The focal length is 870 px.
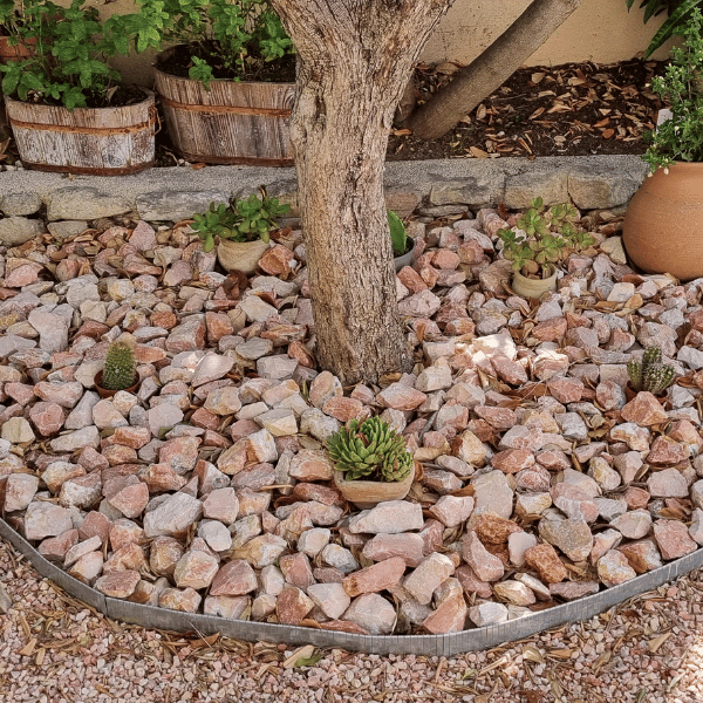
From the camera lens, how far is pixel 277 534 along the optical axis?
8.74ft

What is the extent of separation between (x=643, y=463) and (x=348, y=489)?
1.00 meters

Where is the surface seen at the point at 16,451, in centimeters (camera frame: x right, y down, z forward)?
(-115, 34, 299)

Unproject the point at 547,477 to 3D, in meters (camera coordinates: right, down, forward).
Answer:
(0.64, 0.41, 2.82)

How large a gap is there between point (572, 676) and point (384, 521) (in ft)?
2.22

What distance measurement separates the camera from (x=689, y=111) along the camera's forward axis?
140 inches

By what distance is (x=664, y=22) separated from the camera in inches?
168

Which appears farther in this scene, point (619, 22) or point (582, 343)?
point (619, 22)

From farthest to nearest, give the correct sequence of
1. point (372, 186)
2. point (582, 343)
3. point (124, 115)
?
point (124, 115), point (582, 343), point (372, 186)

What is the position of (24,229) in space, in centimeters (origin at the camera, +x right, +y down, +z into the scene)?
(-156, -58, 414)

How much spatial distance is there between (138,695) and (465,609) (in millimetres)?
923

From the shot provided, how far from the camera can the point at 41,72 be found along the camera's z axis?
408 cm

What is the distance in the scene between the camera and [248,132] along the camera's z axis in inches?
163

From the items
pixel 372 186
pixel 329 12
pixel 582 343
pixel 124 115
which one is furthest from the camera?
pixel 124 115

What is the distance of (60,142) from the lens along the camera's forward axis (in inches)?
163

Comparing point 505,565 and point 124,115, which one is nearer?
point 505,565

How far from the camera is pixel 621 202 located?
414 centimetres

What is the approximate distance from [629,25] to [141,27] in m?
2.66

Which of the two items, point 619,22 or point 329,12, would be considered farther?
point 619,22

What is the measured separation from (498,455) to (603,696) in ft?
2.66

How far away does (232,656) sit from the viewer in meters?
2.43

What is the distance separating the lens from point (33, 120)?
161 inches

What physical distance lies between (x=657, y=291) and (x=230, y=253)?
1833 millimetres
